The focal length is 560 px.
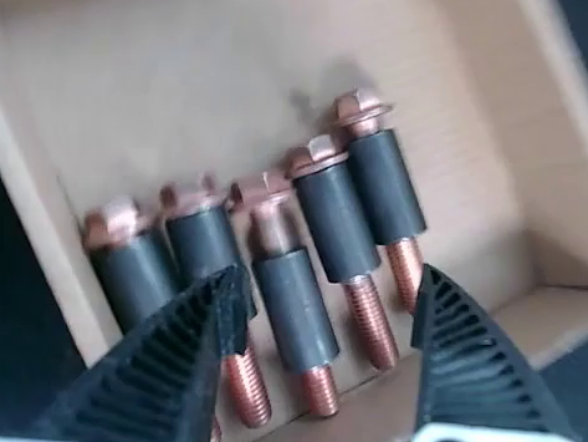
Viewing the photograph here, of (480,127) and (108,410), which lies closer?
(108,410)

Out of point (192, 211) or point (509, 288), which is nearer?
point (192, 211)

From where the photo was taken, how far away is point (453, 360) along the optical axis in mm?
97

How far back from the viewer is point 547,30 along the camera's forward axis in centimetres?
17.6

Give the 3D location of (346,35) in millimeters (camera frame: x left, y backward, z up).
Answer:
(-18, -193, 65)

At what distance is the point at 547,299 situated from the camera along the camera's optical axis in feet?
0.65

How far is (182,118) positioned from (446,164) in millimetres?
95

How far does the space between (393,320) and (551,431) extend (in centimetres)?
11.3

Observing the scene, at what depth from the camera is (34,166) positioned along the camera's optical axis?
0.14m

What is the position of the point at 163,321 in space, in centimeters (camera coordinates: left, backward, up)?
(2.5, -10.7, -1.9)

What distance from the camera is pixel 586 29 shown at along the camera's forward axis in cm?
22.0

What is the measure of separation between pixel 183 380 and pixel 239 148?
0.10 m

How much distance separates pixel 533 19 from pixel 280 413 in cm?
15.1

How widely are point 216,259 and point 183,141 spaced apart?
4.1 cm

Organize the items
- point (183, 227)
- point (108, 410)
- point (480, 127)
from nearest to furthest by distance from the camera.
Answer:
point (108, 410) → point (183, 227) → point (480, 127)

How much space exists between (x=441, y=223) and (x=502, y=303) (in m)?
0.04

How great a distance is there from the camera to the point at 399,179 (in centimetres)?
18.1

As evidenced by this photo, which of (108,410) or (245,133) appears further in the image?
(245,133)

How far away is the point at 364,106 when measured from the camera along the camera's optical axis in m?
0.18

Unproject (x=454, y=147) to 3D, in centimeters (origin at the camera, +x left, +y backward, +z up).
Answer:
(-5.9, -20.3, 2.7)

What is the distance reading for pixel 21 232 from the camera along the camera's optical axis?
16.9cm

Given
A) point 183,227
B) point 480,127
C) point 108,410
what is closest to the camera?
point 108,410

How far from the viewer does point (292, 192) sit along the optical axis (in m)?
0.18
